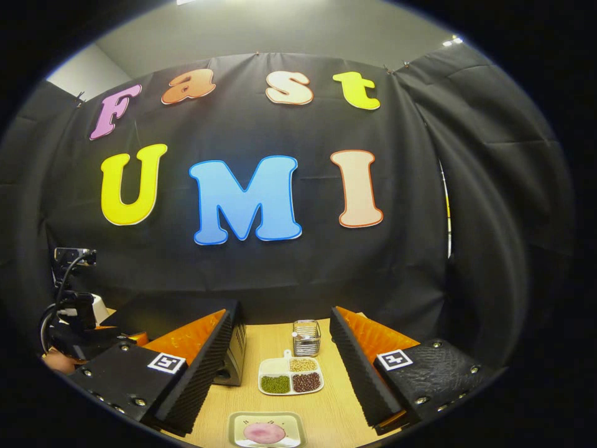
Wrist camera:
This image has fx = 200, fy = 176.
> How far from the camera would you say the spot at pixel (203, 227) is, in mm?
About 601mm
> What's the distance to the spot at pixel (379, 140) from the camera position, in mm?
About 753mm
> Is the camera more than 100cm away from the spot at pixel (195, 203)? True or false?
False
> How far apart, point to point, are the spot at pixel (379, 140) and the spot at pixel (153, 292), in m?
About 1.153m
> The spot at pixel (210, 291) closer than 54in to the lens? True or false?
True
